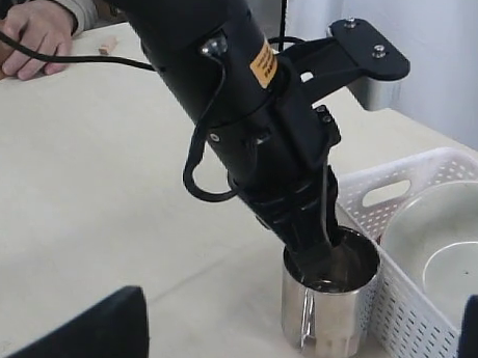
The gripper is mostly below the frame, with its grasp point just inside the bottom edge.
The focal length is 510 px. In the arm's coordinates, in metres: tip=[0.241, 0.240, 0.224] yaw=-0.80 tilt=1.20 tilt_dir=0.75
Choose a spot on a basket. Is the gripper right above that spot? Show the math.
Basket: pixel (419, 337)
Going straight down, the gripper lands: below the image
Gap right in the image ≈ 0.098 m
Gap up in the image ≈ 0.128 m
Image right, in the arm's axes = (cos(yaw), sin(yaw)) = (cos(-0.80), sin(-0.80)) = (0.697, -0.717)
Image up, in the arm's axes = (-sin(yaw), cos(yaw)) = (0.717, 0.697)
Move = gap right × image right + gap up × image up = 0.098 × (0.697, -0.717) + 0.128 × (0.717, 0.697) = (0.160, 0.019) m
Goal = tip + move = (0.241, 0.240) + (0.160, 0.019) = (0.401, 0.259) m
Distance to move = √(0.160² + 0.019²) = 0.161 m
Lined up (within 0.02 m)? 0.161 ≥ 0.02, so no
